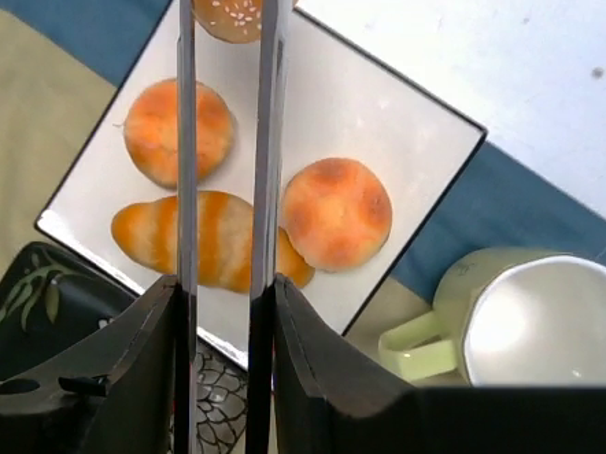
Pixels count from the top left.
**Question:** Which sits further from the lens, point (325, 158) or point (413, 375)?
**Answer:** Point (325, 158)

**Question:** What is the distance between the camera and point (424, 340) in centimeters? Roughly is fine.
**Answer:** 32 cm

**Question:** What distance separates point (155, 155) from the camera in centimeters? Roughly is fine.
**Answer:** 32 cm

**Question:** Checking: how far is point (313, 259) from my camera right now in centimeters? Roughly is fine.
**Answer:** 33 cm

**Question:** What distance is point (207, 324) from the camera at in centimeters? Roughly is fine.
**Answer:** 36 cm

